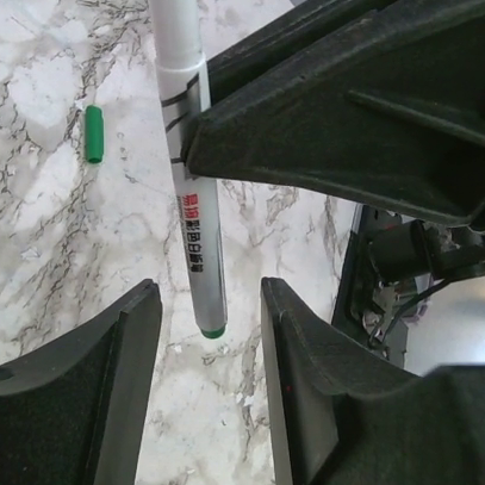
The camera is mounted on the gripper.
**Question:** To slide the green cap at (93, 116) toward the centre of the photo, which side of it should you push on, left or right?
Options: right | left
**Answer:** left

**Question:** Which side edge, right or left, could the green cap at (93, 116) reach with the shorter sideways trip?
Options: right | left
**Answer:** left

